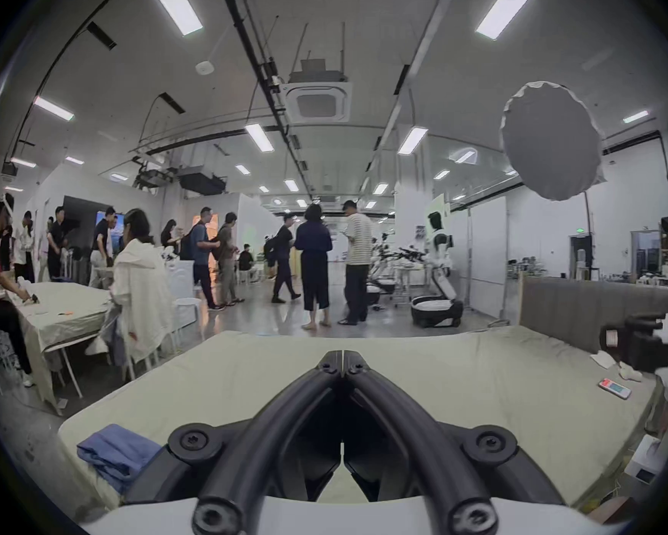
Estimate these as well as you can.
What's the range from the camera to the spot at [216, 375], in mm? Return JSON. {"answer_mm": 698}
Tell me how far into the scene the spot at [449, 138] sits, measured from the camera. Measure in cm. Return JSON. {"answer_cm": 610.3}
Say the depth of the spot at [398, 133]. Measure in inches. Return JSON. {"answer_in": 237.6}
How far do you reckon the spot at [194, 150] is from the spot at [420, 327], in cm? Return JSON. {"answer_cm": 901.2}
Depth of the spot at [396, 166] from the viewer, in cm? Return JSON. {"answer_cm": 680.9}
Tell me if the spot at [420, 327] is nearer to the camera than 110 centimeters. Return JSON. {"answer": false}
